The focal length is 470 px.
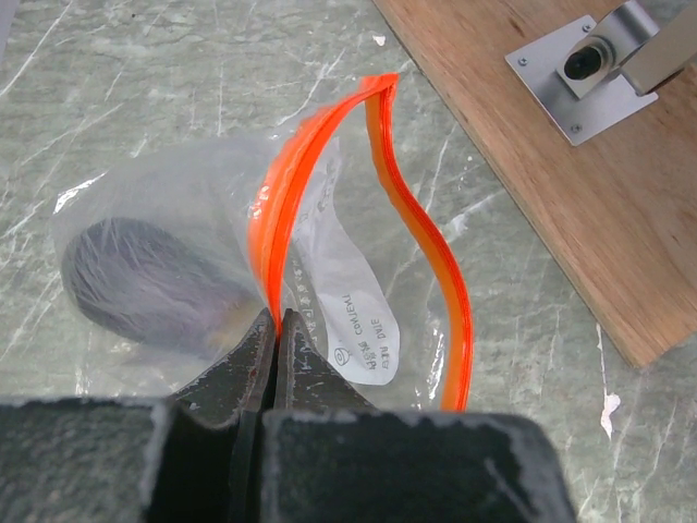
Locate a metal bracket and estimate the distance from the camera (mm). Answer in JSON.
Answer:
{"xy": [595, 71], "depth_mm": 389}

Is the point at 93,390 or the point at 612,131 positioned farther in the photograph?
the point at 612,131

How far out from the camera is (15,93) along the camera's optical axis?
363 millimetres

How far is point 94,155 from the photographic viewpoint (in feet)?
1.181

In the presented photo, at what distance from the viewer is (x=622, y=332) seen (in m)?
0.376

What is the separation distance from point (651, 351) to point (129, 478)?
0.426 m

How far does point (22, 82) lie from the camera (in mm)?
366

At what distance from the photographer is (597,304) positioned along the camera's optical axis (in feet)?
1.248

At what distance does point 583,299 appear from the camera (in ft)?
1.276

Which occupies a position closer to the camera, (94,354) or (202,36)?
(94,354)

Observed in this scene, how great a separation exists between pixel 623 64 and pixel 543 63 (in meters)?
0.067

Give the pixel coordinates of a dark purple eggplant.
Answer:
(137, 289)

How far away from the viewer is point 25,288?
326 millimetres

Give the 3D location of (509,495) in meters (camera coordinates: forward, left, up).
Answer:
(0.031, -0.010, -0.015)

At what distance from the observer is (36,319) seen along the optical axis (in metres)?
0.322

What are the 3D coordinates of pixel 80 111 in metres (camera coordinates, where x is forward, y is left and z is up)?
(0.368, 0.222, 0.124)

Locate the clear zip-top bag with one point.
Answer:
(170, 251)

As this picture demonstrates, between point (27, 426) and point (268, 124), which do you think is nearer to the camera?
point (27, 426)

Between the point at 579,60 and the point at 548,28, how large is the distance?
0.078m

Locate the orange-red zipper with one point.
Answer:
(284, 207)

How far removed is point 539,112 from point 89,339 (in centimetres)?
40.6
